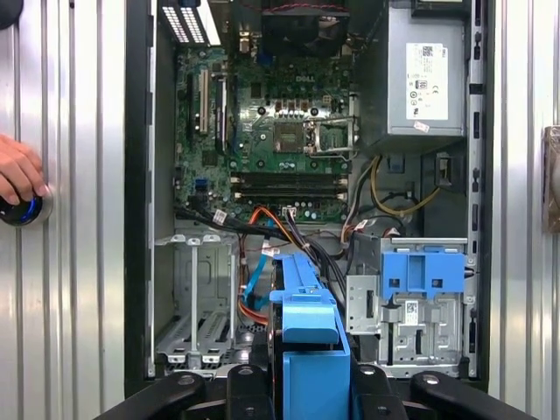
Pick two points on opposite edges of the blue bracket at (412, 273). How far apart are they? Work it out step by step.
Physical size: about 8.2 cm
Edges: (381, 274), (463, 272)
Size in the image = sqrt((463 - 381)^2 + (274 - 272)^2) = 82 px
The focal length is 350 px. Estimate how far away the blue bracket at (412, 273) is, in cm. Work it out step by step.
Distance from the camera = focal length * physical size / size in the image = 350 * 8.2 / 82 = 35.0 cm
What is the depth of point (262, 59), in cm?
48.4
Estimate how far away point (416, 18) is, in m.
0.350
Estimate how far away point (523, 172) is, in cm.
51.6
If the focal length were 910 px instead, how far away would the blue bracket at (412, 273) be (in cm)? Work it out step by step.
Distance from the camera = focal length * physical size / size in the image = 910 * 8.2 / 82 = 91.0 cm
